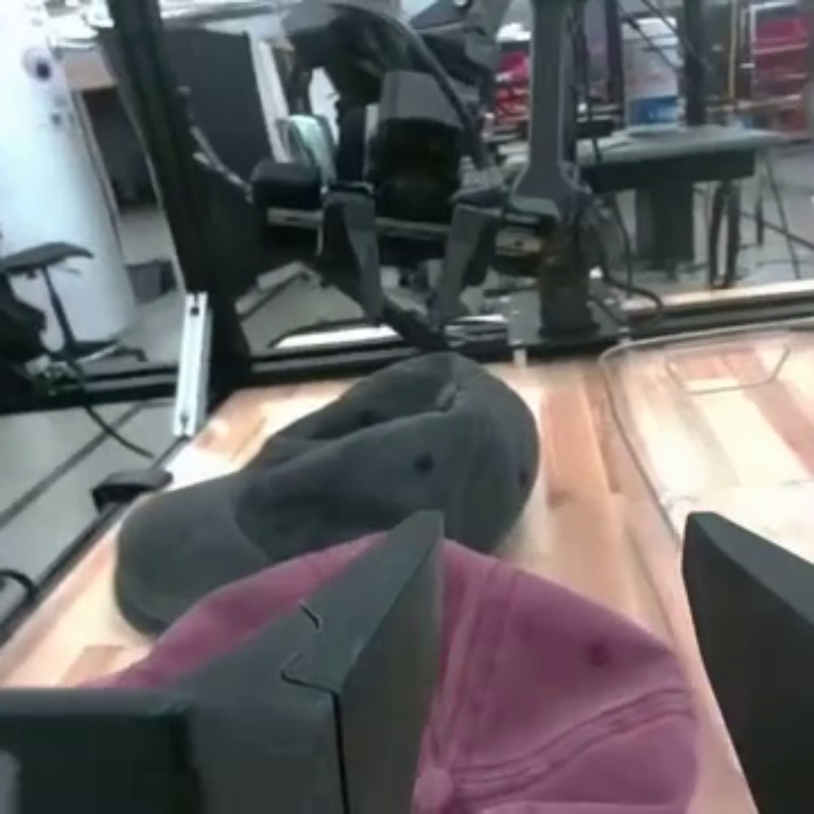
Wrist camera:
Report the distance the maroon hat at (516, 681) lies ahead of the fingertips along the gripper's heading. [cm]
12.1
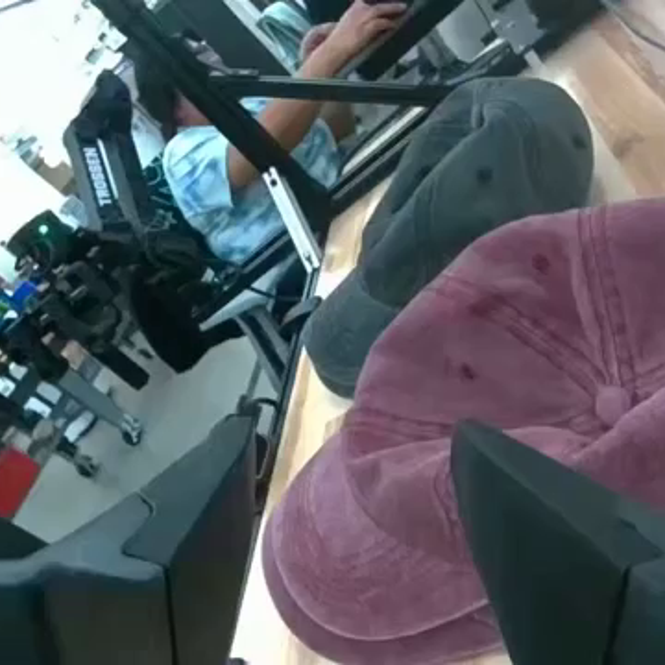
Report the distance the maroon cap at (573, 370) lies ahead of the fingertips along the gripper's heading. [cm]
14.0
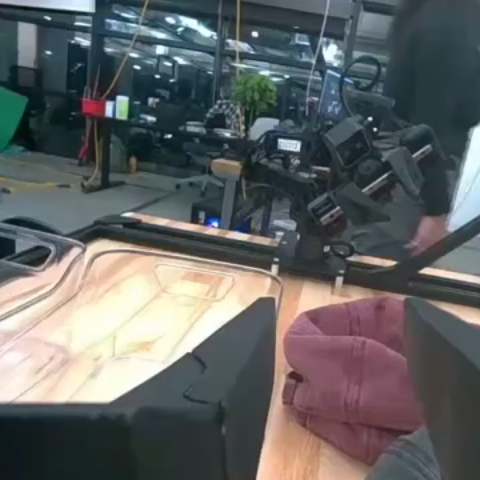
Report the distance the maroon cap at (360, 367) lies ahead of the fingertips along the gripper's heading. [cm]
18.8
